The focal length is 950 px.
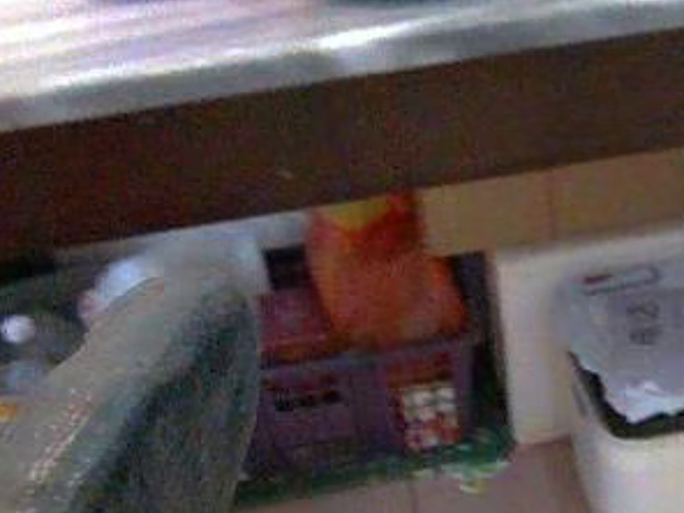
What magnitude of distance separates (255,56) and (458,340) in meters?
0.731

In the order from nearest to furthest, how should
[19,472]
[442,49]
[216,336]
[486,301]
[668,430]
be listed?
[19,472] → [216,336] → [442,49] → [668,430] → [486,301]

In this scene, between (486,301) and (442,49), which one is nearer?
(442,49)

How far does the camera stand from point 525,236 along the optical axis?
3.450 ft

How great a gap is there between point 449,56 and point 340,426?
801 millimetres

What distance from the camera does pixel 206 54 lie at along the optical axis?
0.436 meters

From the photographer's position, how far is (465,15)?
0.426 metres

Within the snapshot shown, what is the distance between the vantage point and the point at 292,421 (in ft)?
3.776

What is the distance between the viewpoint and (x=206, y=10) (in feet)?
1.610

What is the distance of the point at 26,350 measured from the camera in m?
1.057

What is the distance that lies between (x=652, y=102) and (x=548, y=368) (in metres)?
0.721

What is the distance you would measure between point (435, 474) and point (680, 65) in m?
0.839

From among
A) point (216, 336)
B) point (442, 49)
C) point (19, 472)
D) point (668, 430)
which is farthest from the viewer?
point (668, 430)

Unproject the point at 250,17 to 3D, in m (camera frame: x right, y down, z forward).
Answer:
(-0.042, -0.114, 0.468)

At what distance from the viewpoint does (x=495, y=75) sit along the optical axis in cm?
42.8

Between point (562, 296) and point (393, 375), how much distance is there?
0.763 feet

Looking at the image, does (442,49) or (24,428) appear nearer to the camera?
(24,428)

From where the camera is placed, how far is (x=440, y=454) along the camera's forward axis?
1194 mm

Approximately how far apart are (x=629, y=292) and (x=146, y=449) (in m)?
0.942

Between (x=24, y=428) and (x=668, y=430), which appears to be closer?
(x=24, y=428)

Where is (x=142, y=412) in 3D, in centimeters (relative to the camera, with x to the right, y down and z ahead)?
(-1.5, 1.2, 7.4)

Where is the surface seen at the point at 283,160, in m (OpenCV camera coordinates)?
(-0.026, -0.045, 0.454)

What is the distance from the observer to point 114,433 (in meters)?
0.071
